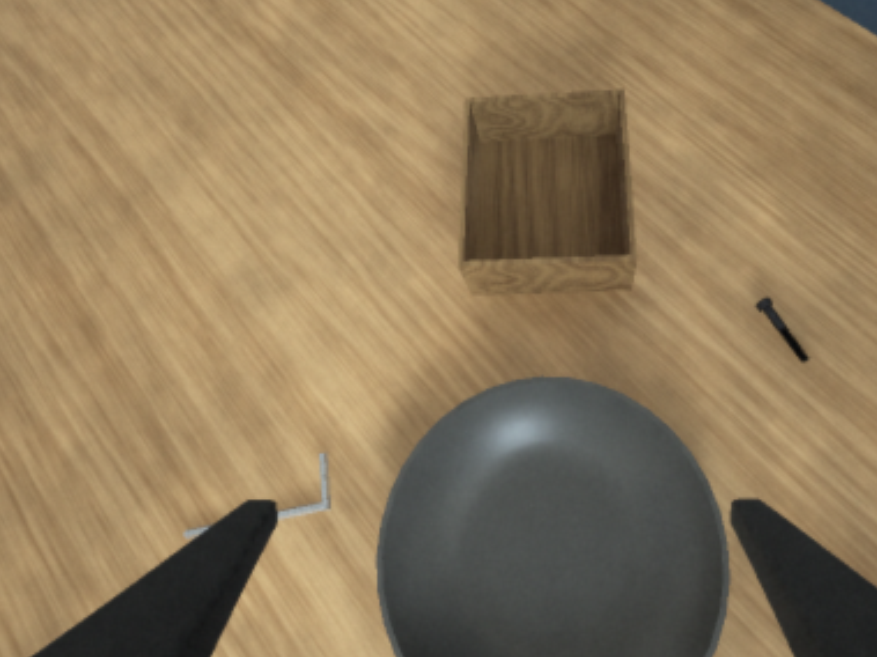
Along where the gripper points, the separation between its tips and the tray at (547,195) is 32 cm.
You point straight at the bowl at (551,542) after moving 2 cm to the right and 16 cm down.
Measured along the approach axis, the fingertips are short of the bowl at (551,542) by 19 cm.
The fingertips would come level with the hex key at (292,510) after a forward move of 21 cm.
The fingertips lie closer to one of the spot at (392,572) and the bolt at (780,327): the spot at (392,572).
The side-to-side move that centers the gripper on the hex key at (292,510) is 12 cm to the left.
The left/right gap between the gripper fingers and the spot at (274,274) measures 15 cm to the left.
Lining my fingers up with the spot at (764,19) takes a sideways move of 18 cm to the right.
